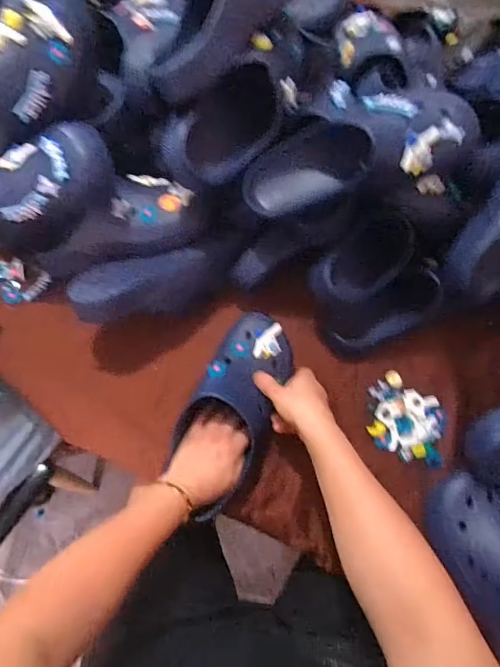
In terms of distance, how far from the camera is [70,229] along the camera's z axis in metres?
0.648

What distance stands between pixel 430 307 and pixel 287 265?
0.706 ft

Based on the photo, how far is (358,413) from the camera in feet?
2.071

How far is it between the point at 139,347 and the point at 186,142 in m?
0.303

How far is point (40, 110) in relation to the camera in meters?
0.575

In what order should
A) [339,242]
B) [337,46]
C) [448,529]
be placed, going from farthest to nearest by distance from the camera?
[337,46] > [339,242] > [448,529]

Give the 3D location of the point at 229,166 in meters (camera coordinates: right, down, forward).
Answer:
(-0.027, -0.219, 0.570)

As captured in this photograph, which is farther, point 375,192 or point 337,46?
point 337,46

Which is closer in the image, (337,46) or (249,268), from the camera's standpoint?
(249,268)

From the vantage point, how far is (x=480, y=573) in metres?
0.515

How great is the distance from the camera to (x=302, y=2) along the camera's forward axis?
77.2 cm

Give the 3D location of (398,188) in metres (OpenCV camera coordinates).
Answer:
(0.201, -0.195, 0.585)

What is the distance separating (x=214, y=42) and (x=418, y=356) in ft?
1.642

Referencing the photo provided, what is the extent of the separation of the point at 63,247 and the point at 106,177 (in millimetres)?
136

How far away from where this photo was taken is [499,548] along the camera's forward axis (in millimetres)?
512

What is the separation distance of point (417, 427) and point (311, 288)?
252 mm

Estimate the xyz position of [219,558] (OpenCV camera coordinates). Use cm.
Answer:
(-4.4, 32.9, 63.6)

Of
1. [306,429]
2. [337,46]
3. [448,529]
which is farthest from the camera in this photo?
[337,46]

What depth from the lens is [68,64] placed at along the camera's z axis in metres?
0.564

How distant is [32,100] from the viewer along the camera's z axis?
0.567 metres

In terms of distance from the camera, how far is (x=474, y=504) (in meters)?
0.538

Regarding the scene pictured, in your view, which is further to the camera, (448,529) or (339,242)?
(339,242)

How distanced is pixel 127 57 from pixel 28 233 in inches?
11.46
